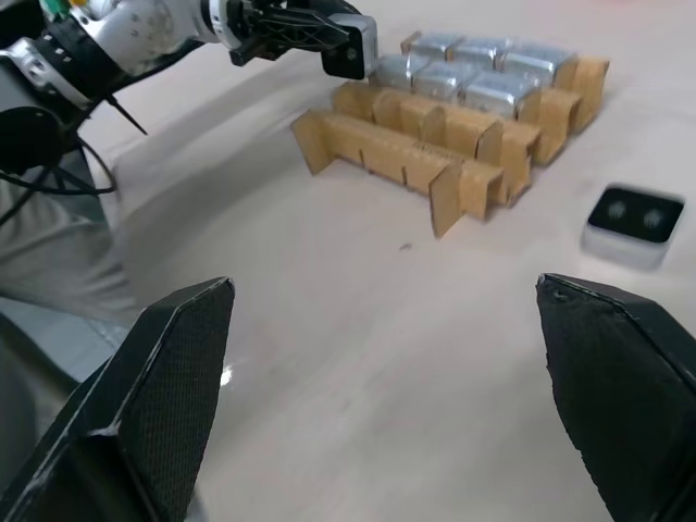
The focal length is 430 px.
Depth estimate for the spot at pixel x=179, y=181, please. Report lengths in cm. 43.7cm, roughly.
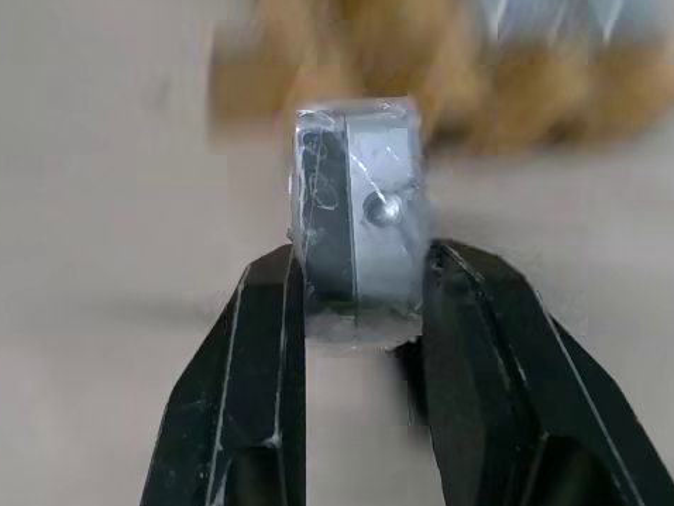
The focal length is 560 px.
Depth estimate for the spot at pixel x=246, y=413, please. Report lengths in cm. 6.1cm, roughly.
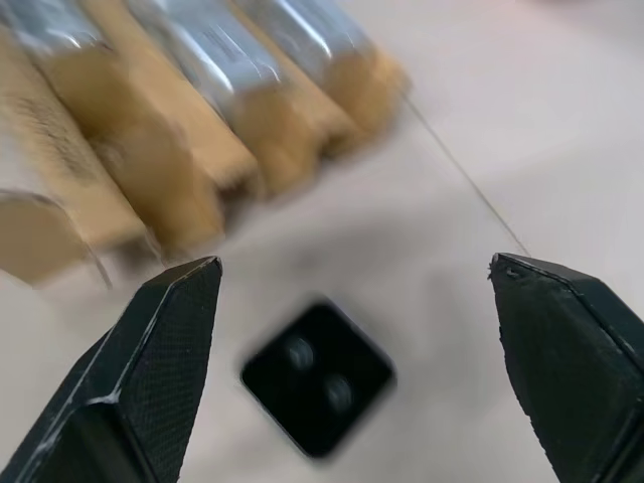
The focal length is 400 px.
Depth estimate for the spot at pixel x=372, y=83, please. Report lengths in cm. 18.3cm, roughly.
